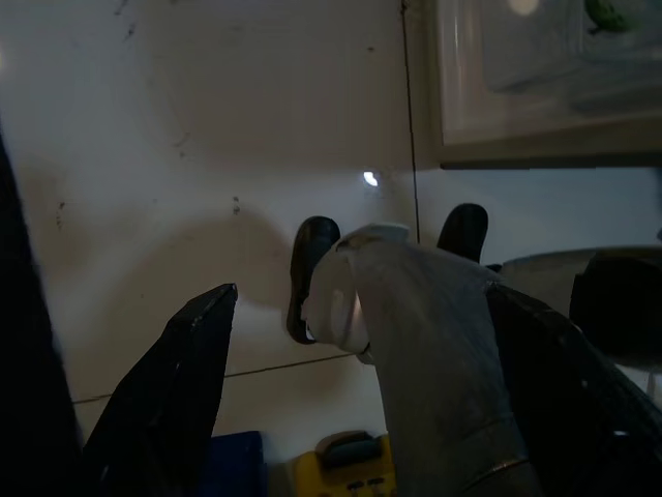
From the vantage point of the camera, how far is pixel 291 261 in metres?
0.61

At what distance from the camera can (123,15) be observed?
0.52m

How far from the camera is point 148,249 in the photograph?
1.874ft

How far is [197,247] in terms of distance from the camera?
0.58 m

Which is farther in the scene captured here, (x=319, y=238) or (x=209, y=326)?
(x=319, y=238)

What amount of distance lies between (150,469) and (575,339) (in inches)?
3.08

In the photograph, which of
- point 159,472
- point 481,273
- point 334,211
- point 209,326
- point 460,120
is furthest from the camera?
point 334,211

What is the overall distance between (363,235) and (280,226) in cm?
29.2

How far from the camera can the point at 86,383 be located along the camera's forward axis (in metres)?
0.58

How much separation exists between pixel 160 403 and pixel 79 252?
1.890ft

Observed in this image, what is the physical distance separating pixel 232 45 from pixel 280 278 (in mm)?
319

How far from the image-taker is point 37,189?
1.751 feet

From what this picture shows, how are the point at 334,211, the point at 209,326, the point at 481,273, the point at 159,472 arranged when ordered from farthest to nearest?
the point at 334,211
the point at 481,273
the point at 209,326
the point at 159,472

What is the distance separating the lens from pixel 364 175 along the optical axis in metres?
0.60

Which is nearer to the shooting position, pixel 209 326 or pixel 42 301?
pixel 209 326

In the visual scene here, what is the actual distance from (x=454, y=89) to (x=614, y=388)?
48.1 centimetres

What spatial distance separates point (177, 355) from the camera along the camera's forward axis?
78mm

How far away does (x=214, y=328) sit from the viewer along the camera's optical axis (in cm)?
9.5

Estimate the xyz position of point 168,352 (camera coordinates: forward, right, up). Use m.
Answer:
(0.078, -0.031, -0.019)

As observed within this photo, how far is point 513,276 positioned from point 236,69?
0.43m

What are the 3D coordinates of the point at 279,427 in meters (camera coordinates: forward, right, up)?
(0.640, -0.083, -0.272)

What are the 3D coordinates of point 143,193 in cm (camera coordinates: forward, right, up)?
(55.9, -25.4, 7.3)
